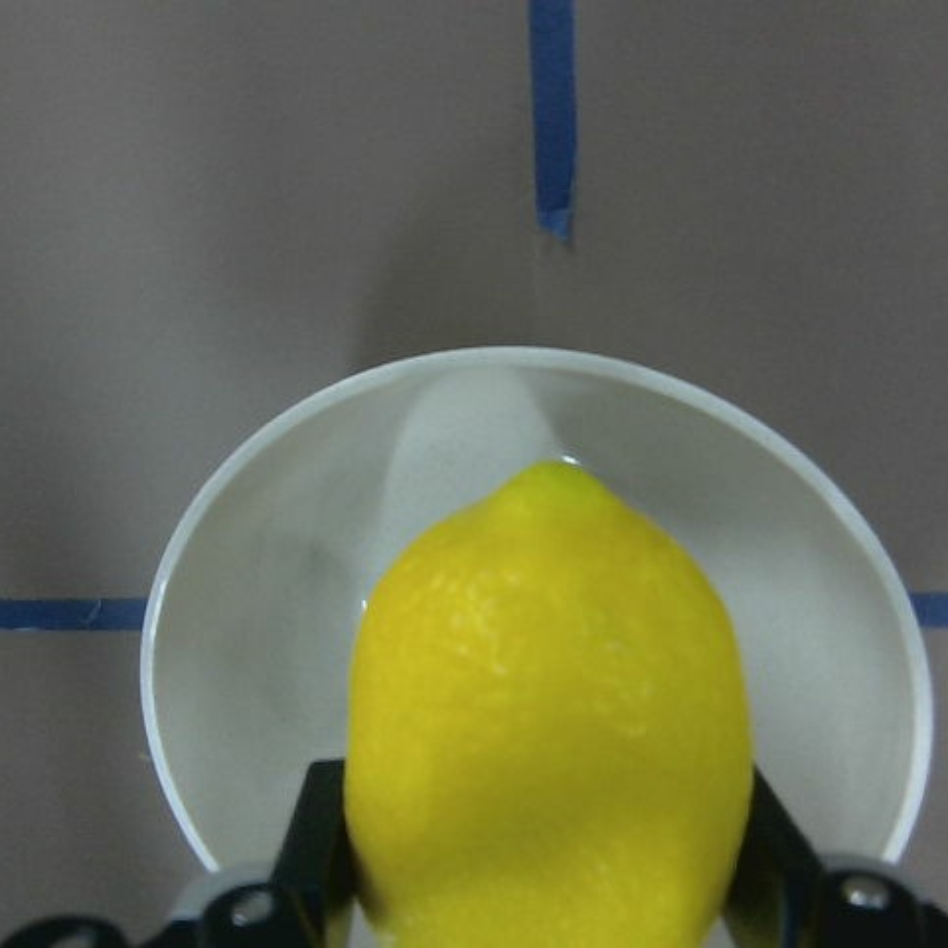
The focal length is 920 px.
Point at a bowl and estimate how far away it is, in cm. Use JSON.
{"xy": [279, 552], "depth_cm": 21.1}
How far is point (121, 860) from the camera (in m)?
0.29
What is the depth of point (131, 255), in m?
0.23
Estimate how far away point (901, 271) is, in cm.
20.8
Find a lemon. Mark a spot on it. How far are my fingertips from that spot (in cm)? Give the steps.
Where the fingertips would meet: at (527, 804), depth ≈ 16.0 cm
Lemon: at (550, 731), depth ≈ 12.3 cm
Forward = object depth - fingertip depth = 12.3 - 16.0 = -3.7 cm
Right of the fingertips ≈ 0.0 cm
Down from the fingertips ≈ -2.3 cm
Straight-line distance = sqrt(forward^2 + right^2 + down^2) = sqrt((-3.7)^2 + 0.0^2 + (-2.3)^2) = 4.4 cm
